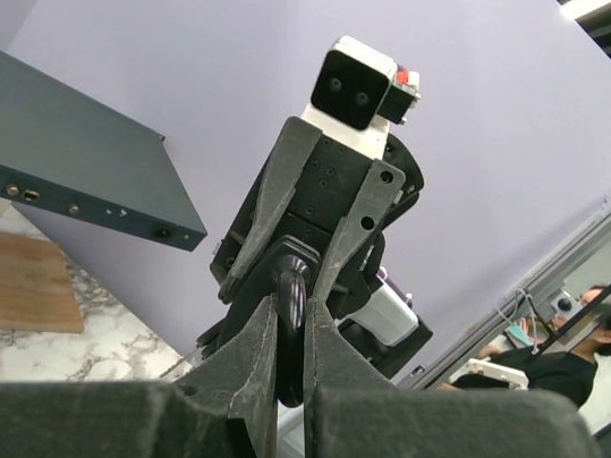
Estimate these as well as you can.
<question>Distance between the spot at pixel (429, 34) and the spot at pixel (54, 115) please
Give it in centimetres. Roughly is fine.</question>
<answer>about 60cm</answer>
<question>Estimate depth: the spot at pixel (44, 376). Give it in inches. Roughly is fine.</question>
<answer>about 26in</answer>
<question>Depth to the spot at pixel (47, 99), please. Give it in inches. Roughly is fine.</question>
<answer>about 25in</answer>
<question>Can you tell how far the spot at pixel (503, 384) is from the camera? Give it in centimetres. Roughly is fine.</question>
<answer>about 140cm</answer>
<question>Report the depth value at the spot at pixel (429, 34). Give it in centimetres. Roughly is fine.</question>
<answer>about 77cm</answer>
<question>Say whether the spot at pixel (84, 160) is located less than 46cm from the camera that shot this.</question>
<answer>no</answer>
